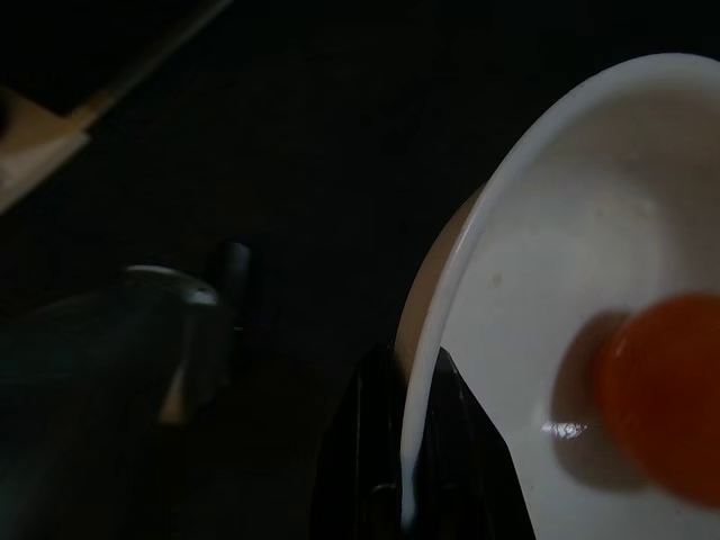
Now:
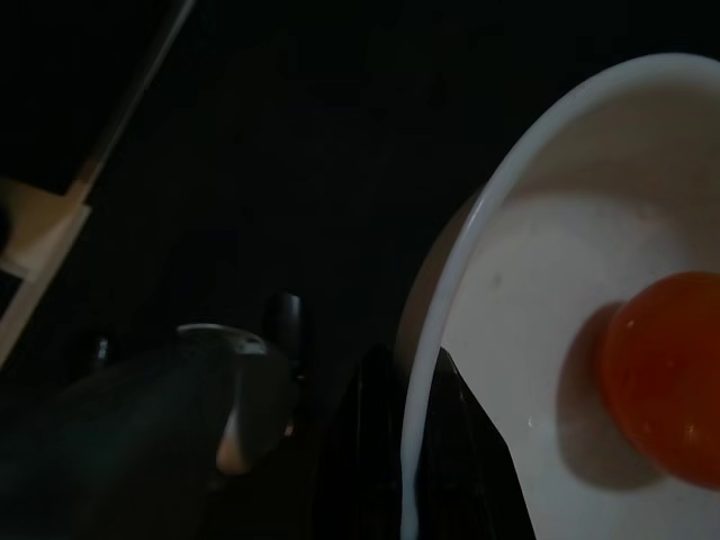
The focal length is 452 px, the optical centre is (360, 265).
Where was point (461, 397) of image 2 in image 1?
on the gripper
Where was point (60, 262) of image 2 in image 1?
[39, 179]
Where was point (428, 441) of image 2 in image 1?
on the gripper
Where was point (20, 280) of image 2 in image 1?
out of view
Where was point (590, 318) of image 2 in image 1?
moved
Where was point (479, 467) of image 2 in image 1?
on the gripper
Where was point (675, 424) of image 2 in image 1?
on the gripper
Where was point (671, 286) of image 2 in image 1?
moved
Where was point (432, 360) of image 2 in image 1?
on the gripper
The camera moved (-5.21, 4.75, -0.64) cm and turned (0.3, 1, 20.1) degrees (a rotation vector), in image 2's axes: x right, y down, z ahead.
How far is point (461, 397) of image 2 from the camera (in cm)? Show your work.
Same point in image 1: it moves with the camera, so can't triangulate
Depth by eye ≈ 7.6 cm
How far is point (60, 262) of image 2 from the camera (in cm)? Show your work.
Same point in image 1: (39, 179)
Lens distortion: small
Without the rotation = (39, 179) rotated by (-0.3, -1, -20.1) degrees = (17, 299)
Shift in x = 17 − 60 = -43 px
Pixels from centre = 17 − 360 = -343 px
Depth = (focal length × move right − pixels from centre × move ahead) ÷ shift = (452 × (-5.21) − (-343) × (-0.64)) ÷ (-43) = (-2354.92 − 219.52) ÷ (-43) = -2574.44 ÷ (-43) = 59.9 cm
